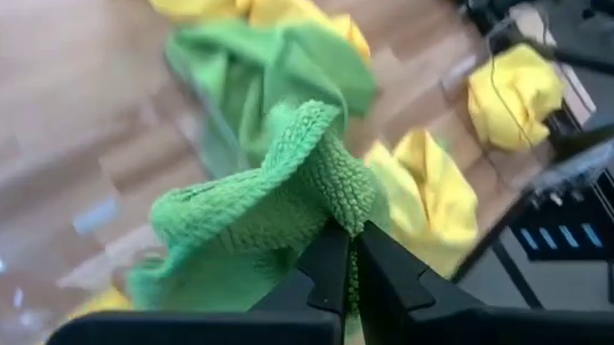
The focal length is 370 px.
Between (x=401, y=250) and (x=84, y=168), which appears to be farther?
(x=84, y=168)

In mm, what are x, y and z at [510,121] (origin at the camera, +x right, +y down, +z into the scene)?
(296, -74, 527)

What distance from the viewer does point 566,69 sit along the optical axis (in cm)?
58.7

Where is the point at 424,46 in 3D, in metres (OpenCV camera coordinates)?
(0.190, -0.204, 0.591)

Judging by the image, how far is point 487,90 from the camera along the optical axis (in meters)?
0.55

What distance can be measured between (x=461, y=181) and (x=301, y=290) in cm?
46.5

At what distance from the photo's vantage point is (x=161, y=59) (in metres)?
0.43

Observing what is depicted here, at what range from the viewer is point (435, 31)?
0.61 metres

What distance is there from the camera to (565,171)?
58.3 centimetres

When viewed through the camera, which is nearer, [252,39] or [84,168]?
[84,168]

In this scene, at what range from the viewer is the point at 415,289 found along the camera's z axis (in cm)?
6.5

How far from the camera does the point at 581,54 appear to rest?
0.58 meters

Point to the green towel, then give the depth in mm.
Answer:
(339, 195), 98 mm

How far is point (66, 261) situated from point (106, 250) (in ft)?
0.11

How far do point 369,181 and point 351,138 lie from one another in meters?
0.41

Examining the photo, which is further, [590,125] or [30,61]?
[590,125]

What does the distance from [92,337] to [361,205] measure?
0.07 metres

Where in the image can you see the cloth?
(236, 230)

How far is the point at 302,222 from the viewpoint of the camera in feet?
0.35
